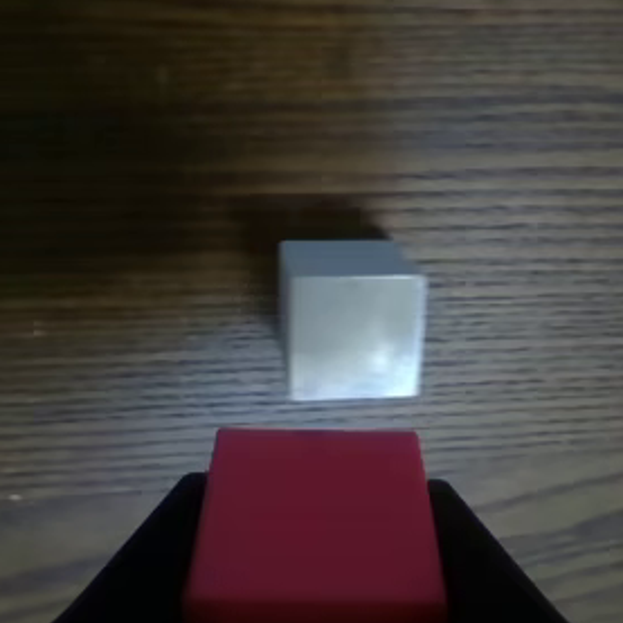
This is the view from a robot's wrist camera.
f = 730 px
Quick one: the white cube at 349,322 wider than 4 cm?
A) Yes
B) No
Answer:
B) No
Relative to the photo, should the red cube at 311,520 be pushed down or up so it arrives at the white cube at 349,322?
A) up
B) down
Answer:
A) up
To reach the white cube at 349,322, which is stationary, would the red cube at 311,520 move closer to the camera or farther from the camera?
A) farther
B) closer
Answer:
A) farther
